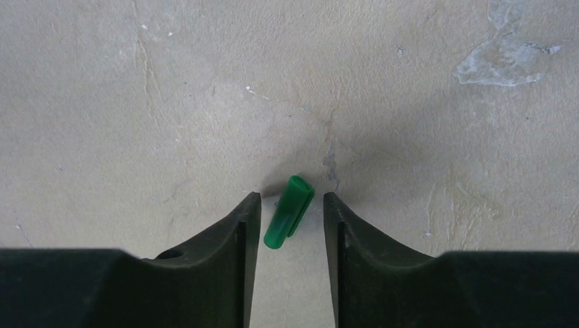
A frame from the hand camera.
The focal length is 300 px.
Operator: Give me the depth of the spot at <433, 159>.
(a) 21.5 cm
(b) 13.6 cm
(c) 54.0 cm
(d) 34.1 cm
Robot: b
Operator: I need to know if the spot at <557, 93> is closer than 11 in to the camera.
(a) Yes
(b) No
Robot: a
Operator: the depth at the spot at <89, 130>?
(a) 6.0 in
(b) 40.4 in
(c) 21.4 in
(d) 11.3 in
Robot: a
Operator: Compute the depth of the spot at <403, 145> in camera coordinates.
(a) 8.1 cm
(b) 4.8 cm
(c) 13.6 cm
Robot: c
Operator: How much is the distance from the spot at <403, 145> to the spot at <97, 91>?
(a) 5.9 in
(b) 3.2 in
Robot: a
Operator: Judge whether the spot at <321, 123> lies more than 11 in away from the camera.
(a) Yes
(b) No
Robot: b
